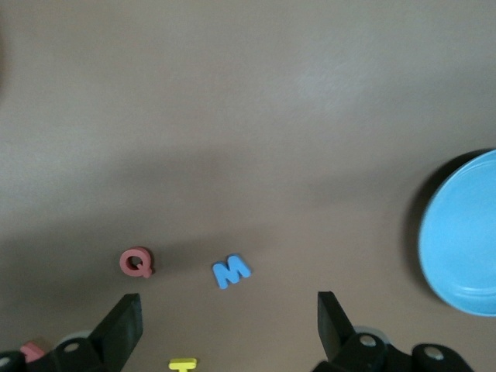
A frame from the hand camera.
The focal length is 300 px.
By how much should the gripper move forward to bring its tips level with the teal letter? Reply in plain English.

16.8 cm forward.

Find: distance between gripper tips and the blue plate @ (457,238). Reply in plain English.

Close to 30.7 cm.

